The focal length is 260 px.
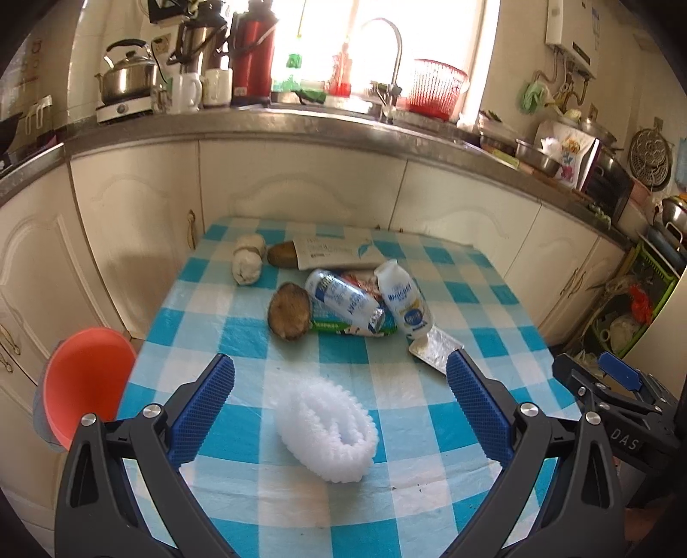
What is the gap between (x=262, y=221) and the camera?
49.6 centimetres

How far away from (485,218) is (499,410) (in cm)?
59.3

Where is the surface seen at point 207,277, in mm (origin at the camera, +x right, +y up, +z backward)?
(-189, 5, -344)

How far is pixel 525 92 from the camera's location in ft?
2.302

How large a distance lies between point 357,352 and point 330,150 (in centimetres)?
35.3

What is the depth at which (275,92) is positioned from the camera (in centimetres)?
74.2

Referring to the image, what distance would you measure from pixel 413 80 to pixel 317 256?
83.0cm

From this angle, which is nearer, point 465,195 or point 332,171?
point 332,171

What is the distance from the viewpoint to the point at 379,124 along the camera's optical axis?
0.409 meters

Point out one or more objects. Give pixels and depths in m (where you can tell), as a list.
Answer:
- white foam fruit net (327, 431)
- paper bag (339, 253): 0.391 m
- blue checked table (241, 335): 0.280 m
- green wrapper (344, 328): 0.303 m
- foil tray (434, 350): 0.298 m
- orange bin (88, 386)

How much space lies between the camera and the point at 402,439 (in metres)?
0.213

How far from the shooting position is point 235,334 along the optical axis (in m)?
0.279

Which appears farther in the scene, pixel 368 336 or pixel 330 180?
pixel 330 180

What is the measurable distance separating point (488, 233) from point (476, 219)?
65 millimetres

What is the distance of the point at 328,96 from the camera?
772mm

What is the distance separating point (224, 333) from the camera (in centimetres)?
27.7

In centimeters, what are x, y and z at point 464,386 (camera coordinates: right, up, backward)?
(5.1, -4.3, -9.3)

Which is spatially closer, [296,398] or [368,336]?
[296,398]
